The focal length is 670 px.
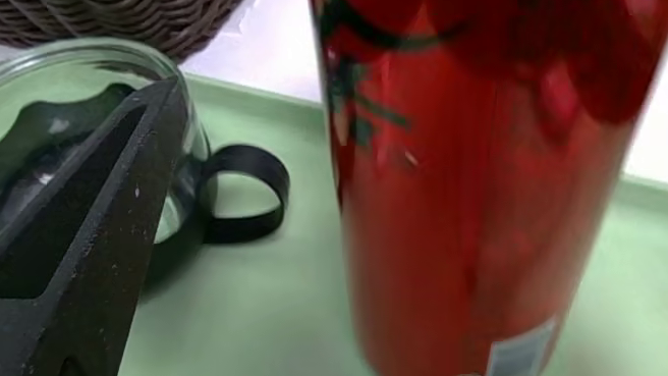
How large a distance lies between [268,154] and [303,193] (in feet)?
0.138

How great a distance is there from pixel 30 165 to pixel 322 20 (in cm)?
14.7

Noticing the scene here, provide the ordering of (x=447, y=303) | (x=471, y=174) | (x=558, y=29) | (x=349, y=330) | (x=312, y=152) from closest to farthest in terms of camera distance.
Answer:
(x=558, y=29)
(x=471, y=174)
(x=447, y=303)
(x=349, y=330)
(x=312, y=152)

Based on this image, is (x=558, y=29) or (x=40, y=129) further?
(x=40, y=129)

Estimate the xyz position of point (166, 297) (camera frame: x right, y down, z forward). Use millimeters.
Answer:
(-52, 34, 215)

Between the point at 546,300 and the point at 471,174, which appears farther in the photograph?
the point at 546,300

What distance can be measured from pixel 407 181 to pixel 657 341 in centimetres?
12.9

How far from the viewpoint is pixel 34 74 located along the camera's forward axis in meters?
0.206

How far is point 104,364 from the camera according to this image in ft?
0.306

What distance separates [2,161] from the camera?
8.02 inches

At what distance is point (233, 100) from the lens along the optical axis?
0.257 metres

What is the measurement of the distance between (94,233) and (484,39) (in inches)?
2.20

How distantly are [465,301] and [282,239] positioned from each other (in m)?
0.107

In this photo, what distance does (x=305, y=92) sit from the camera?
0.889 feet

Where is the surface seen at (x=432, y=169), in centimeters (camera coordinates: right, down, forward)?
(1.5, -0.3, 10.1)

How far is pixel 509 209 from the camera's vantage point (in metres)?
0.105

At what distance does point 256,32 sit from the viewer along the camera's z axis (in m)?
0.296

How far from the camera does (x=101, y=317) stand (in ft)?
0.303

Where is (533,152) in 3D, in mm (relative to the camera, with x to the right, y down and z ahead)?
(29, -5, 95)

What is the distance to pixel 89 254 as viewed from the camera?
88mm

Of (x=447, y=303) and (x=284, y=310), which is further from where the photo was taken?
(x=284, y=310)

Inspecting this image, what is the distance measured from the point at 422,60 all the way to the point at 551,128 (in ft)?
0.072

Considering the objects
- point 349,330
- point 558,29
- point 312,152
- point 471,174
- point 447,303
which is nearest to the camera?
point 558,29
